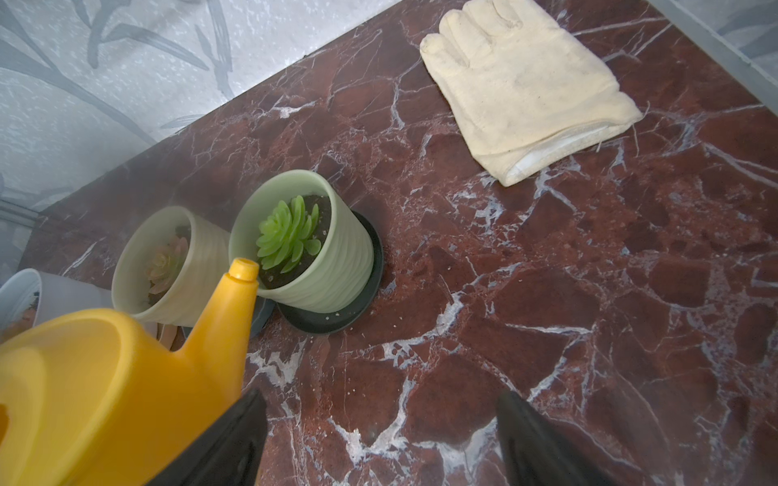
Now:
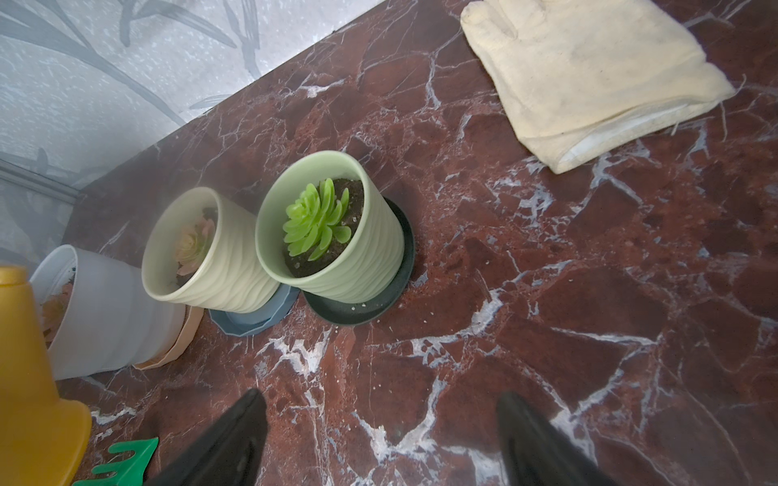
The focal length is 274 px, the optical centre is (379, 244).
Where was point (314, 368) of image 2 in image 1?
[290, 379]
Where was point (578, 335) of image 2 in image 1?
[528, 329]
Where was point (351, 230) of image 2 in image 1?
[321, 242]
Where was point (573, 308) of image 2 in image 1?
[523, 305]
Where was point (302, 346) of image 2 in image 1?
[278, 358]
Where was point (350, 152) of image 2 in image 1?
[322, 169]
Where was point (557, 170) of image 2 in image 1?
[505, 183]
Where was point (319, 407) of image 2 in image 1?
[295, 417]
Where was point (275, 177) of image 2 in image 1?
[249, 194]
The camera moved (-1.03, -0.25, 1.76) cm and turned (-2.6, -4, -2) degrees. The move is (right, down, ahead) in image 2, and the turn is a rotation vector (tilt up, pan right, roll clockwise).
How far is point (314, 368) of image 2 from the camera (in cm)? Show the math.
Match in image 1: (290, 379)
Lens distortion: small, but non-square pixels can throw off triangulation
Depth by eye ~ 27.0 cm
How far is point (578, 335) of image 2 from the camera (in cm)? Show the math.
Match in image 1: (528, 329)
Lens distortion: small
Without the rotation = (528, 329) rotated by (2.6, 4, 2) degrees = (549, 324)
Disparity in x = 549 - 578 = -29 px
Pixels from centre = 549 - 379 = 170 px
Depth = (focal length * move right - pixels from centre * move ahead) / disparity = (274 * (-1.03) - 170 * 1.76) / (-29) = (-282.22 - 299.2) / (-29) = -581.42 / (-29) = 20.0 cm
